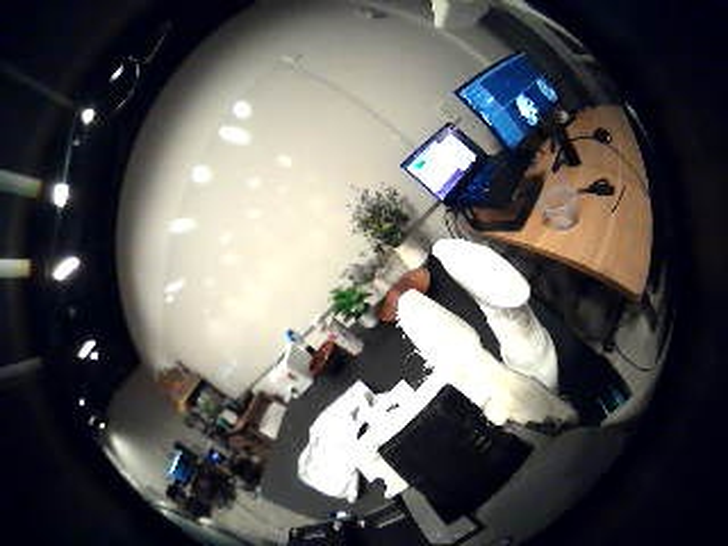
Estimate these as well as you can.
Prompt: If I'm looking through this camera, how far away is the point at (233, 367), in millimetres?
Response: 1222 millimetres

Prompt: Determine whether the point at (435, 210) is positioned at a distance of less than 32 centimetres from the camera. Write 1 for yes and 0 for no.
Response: 0

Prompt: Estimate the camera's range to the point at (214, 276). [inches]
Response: 37.4 inches

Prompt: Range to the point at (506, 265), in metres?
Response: 0.083 metres

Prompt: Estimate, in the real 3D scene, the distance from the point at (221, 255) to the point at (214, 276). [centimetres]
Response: 18.2 centimetres

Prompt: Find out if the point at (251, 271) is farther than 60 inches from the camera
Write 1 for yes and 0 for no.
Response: 0

